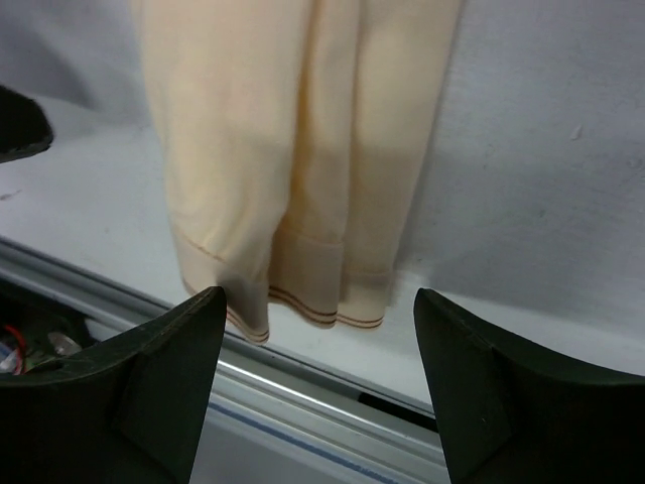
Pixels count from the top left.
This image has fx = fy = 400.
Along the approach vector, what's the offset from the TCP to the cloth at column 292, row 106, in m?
0.020 metres
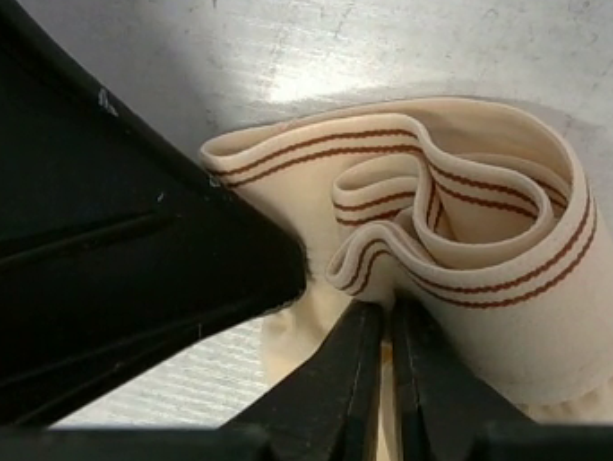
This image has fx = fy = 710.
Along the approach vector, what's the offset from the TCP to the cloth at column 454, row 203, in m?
0.009 metres
